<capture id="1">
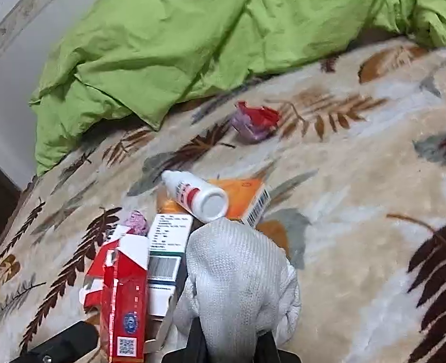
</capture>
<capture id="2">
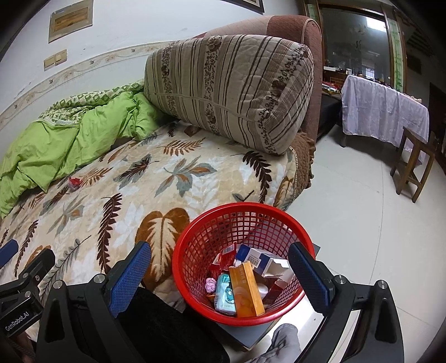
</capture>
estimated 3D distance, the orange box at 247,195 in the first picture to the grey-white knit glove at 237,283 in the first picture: 6.0 inches
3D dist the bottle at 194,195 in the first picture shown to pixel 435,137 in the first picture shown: 9.0 inches
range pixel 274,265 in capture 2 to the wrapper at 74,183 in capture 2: 24.5 inches
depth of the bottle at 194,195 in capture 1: 9.1 inches
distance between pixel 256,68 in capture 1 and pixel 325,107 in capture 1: 8.9 inches
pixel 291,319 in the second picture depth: 12.7 inches
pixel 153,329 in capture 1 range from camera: 7.5 inches
